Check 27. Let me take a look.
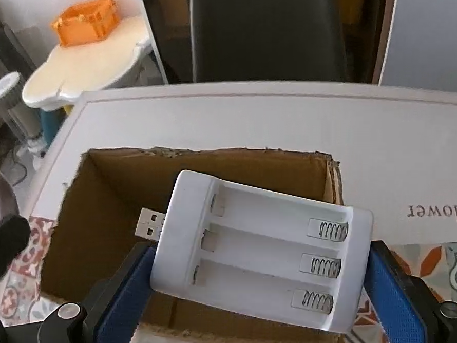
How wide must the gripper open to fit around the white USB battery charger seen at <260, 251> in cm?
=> 4.6 cm
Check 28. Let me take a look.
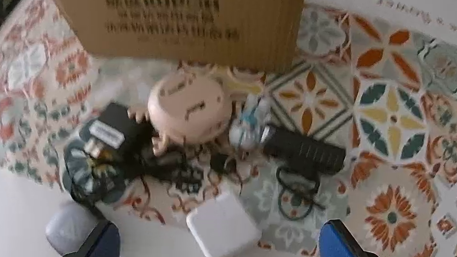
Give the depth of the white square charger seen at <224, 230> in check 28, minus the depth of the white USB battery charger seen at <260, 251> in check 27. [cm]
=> 9.2 cm
